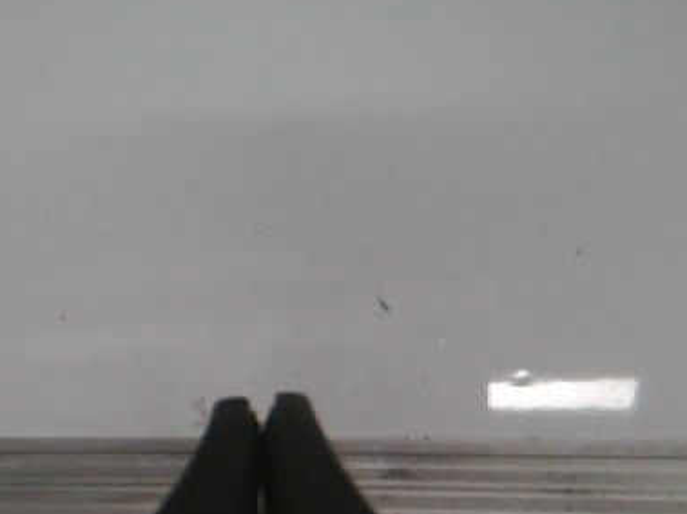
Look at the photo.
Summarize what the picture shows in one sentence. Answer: Two dark gripper fingers point toward a mostly bare, glossy gray surface with small dark specks, a bright white rectangular reflection, and a band of horizontal stripes along the bottom.
Say the depth of the point at (620,471). Answer: About 16.3 centimetres.
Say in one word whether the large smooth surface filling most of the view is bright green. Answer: Gray
Depth of point (550,413) from the viewer? Answer: About 17.1 centimetres.
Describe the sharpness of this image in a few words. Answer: Slightly blurry and low-resolution
If I'm looking through this camera, how far away is point (495,418)? Answer: About 17.1 centimetres.
